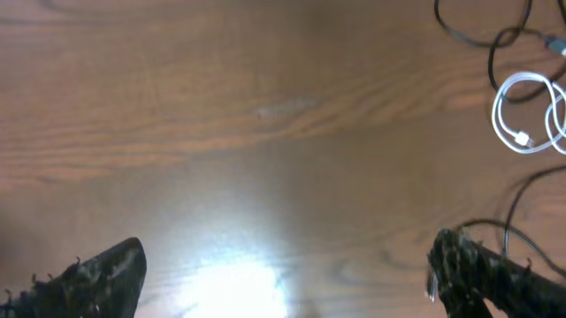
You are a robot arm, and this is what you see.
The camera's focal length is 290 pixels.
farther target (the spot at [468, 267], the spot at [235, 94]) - the spot at [235, 94]
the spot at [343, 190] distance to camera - 40cm
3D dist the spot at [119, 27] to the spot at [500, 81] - 54cm
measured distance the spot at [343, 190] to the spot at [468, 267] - 33cm
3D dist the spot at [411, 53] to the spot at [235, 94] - 25cm
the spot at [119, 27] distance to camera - 39cm
